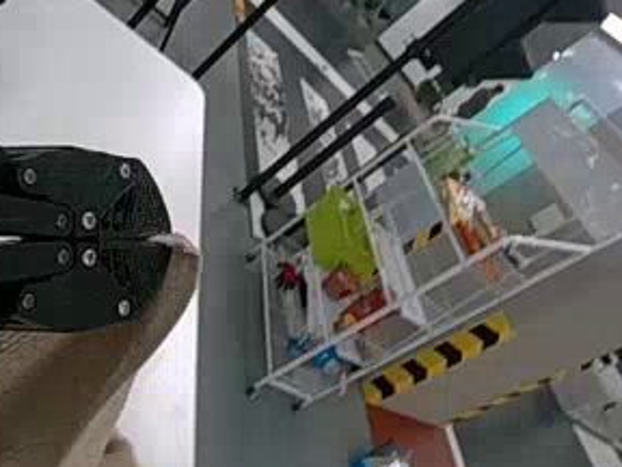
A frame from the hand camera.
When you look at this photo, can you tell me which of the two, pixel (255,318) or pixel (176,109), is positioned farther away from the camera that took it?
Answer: pixel (255,318)
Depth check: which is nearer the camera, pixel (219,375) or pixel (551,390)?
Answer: pixel (219,375)
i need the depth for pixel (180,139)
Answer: about 2.6 feet
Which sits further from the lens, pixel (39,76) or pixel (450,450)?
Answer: pixel (450,450)
